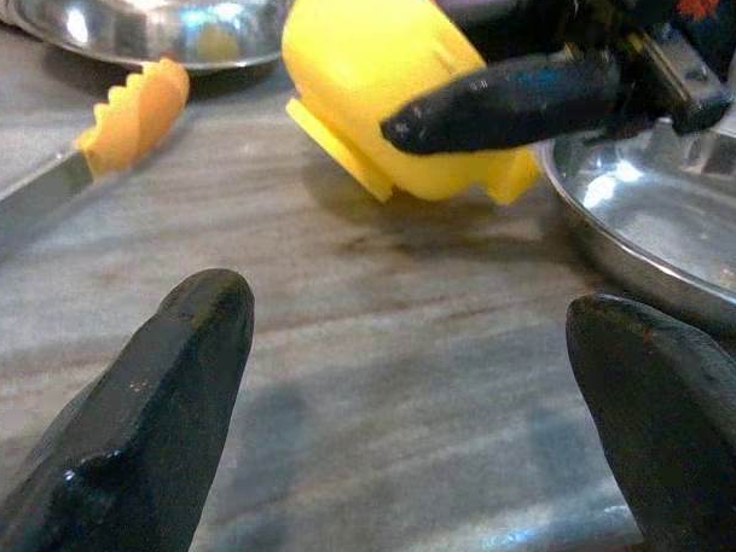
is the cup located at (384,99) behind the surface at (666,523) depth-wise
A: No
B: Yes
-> B
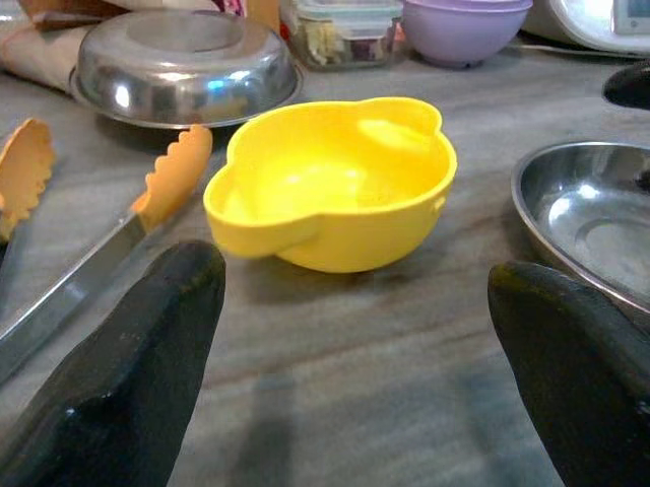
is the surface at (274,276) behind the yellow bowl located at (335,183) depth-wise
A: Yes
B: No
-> B
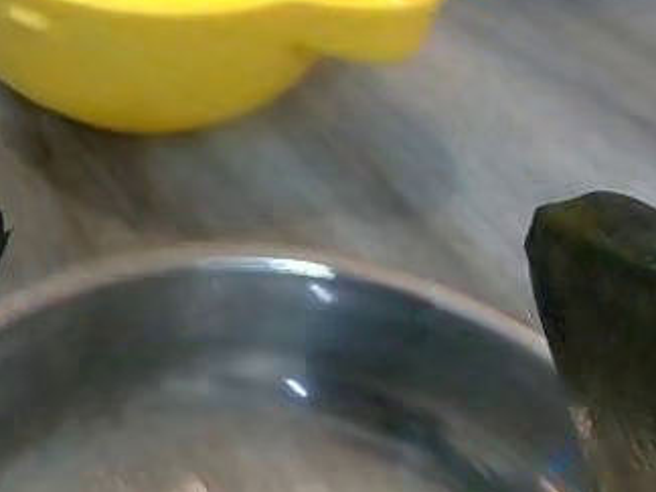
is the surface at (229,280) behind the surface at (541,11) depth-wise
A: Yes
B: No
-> B
